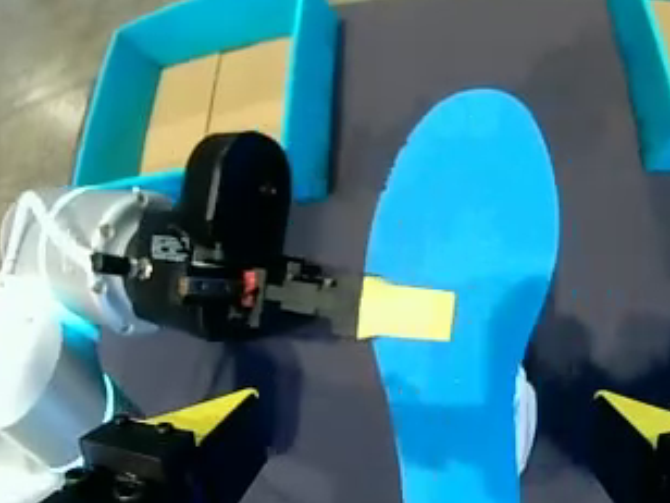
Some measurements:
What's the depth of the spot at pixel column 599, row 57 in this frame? Approx. 20.2 in
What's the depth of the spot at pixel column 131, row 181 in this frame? Approx. 22.1 in
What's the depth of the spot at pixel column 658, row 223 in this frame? Approx. 17.7 in
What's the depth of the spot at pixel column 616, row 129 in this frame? Approx. 19.2 in
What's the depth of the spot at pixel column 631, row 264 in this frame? Approx. 17.9 in
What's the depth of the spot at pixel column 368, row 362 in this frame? Approx. 21.5 in
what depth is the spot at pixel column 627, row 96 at Approx. 19.3 in
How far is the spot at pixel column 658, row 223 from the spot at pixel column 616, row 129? Approx. 5.3 in
